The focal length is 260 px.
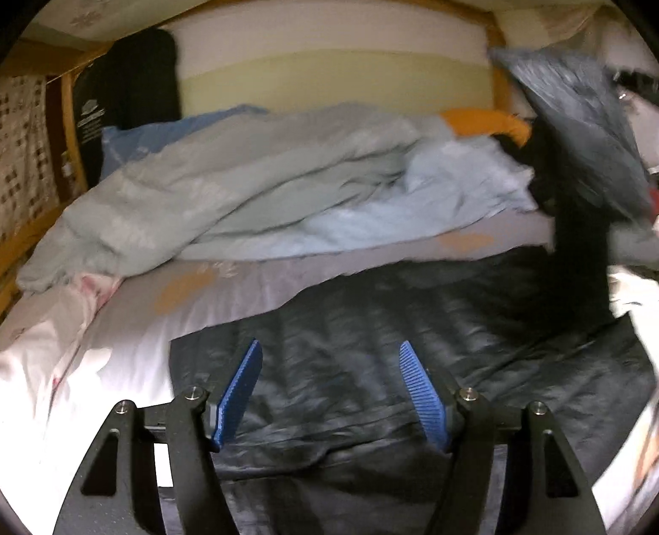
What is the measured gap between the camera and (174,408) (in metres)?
0.06

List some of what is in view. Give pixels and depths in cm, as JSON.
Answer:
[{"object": "bed sheet", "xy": [119, 338], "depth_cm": 34.0}, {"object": "orange cloth", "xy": [488, 122], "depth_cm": 81.6}, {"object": "dark quilted jacket", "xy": [416, 296], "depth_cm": 31.7}]

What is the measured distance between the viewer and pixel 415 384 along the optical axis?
9.4cm

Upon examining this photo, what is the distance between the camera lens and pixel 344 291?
327 millimetres

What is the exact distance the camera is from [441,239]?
1.700ft

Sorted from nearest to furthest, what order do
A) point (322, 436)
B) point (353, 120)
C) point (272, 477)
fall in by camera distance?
point (272, 477) < point (322, 436) < point (353, 120)

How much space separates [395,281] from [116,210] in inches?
25.61

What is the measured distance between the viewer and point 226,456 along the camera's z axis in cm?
16.1

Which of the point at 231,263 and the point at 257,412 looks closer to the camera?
the point at 257,412

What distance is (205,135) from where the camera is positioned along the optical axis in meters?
0.59

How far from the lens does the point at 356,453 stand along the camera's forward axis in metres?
0.17

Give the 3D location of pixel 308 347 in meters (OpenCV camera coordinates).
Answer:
(-0.022, 0.082, 0.258)

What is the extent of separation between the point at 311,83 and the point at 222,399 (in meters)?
1.07

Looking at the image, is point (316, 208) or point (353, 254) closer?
point (353, 254)

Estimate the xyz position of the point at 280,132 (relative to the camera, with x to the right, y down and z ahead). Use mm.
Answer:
(-132, -365, 634)

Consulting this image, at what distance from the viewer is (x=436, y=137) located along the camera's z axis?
707mm

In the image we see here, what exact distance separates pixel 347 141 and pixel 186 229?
1.478ft

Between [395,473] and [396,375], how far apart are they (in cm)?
10.0
